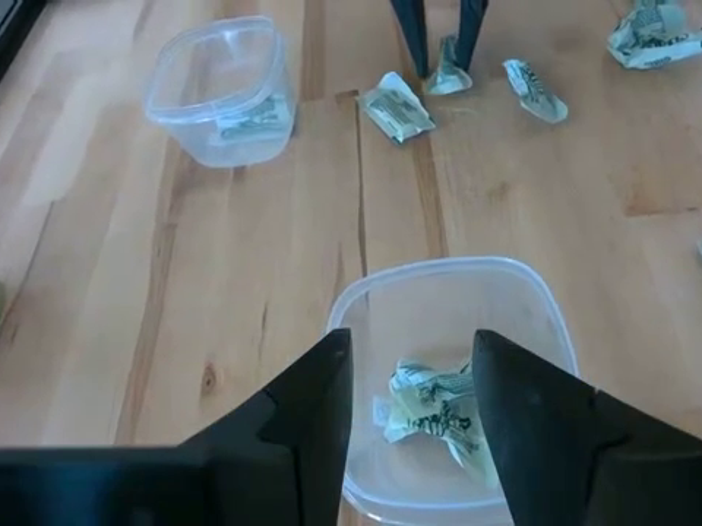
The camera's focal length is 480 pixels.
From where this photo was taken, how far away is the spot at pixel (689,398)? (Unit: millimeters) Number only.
179

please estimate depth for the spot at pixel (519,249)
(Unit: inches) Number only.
9

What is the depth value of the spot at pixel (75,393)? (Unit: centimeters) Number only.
26

